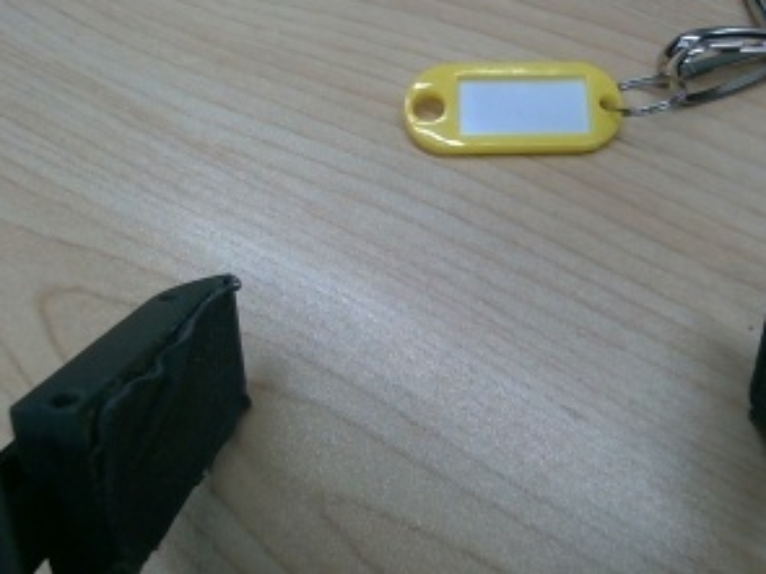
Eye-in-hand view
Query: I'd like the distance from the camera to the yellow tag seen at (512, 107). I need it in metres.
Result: approx. 0.123 metres
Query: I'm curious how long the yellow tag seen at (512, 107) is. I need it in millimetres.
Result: approx. 47 millimetres
